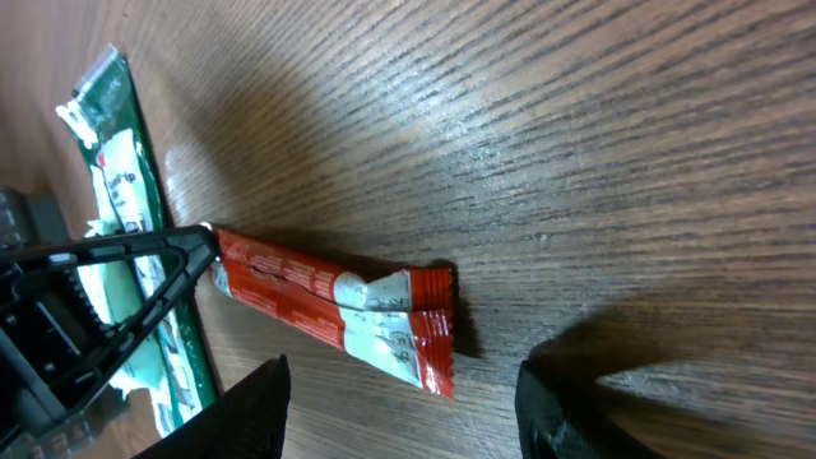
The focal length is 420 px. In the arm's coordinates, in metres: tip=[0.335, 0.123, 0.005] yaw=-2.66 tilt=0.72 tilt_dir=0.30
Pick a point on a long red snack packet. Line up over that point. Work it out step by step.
Long red snack packet: pixel (400, 339)
Going straight down, the gripper lands at: (437, 355)
Error right in the picture: about -0.010 m
Error up in the picture: about 0.002 m
Picture right, in the arm's axes = (cos(yaw), sin(yaw)) = (cos(-2.66), sin(-2.66)) = (-0.886, -0.463)
Picture up, in the arm's axes = (-sin(yaw), cos(yaw)) = (0.463, -0.886)
Move = error right * picture right + error up * picture up = -0.010 * (-0.886, -0.463) + 0.002 * (0.463, -0.886) = (0.010, 0.003) m
New position = tip + move = (0.335, 0.123) + (0.010, 0.003) = (0.345, 0.126) m
Length of the move = sqrt(0.010^2 + 0.003^2) = 0.010 m
Lined up to begin with (within 0.02 m)? 0.010 < 0.02, so yes
